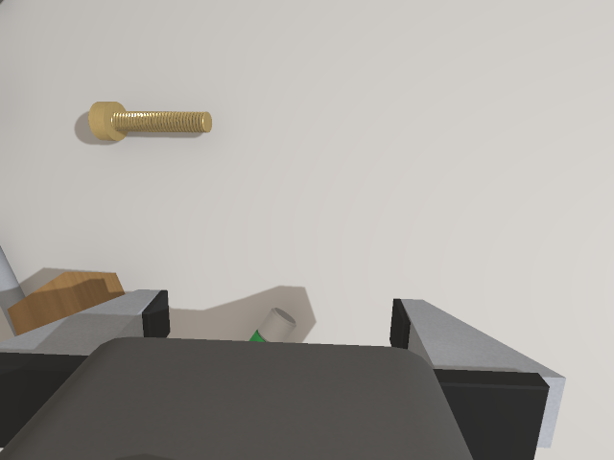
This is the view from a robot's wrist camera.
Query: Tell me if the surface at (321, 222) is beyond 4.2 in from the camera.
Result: Yes.
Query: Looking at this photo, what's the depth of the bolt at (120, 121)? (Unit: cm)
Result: It's roughly 20.7 cm from the lens.
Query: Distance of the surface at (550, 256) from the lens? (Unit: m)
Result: It's about 0.170 m away.
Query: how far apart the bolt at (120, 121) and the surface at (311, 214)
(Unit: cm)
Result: Looks like 10.4 cm.
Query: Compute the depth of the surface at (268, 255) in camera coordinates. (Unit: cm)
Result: Approximately 19.6 cm.
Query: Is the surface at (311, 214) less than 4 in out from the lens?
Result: No.
